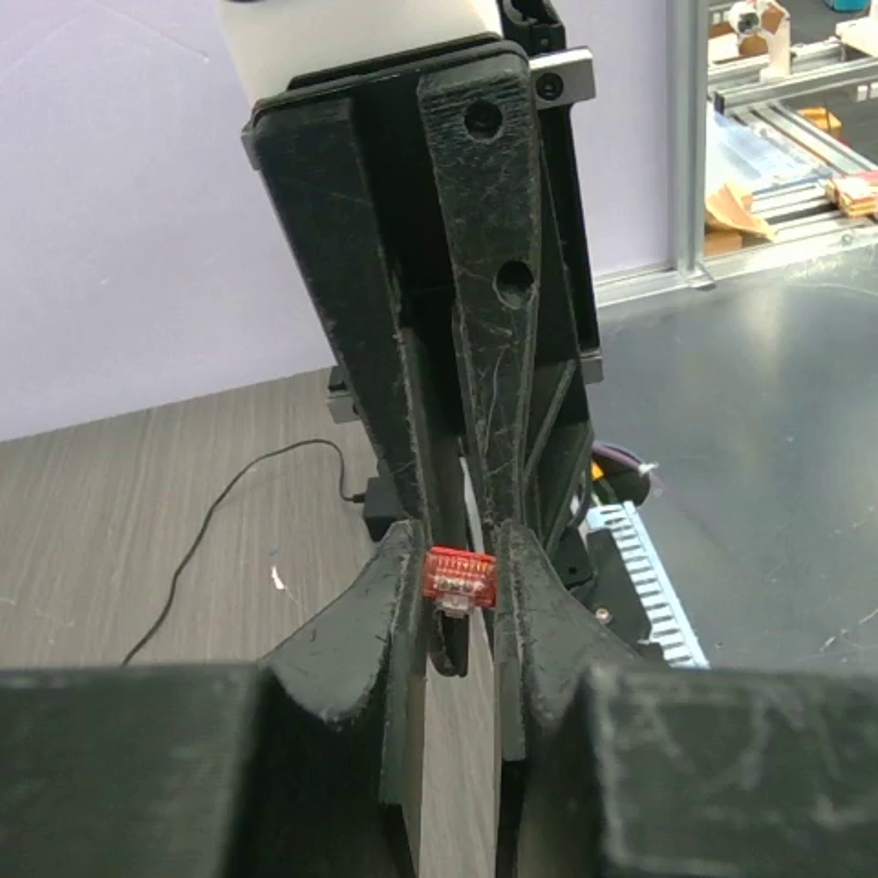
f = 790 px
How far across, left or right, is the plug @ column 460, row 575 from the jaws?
0.1 centimeters right.

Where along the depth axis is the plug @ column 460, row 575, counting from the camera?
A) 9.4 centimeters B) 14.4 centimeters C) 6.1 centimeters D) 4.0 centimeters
B)

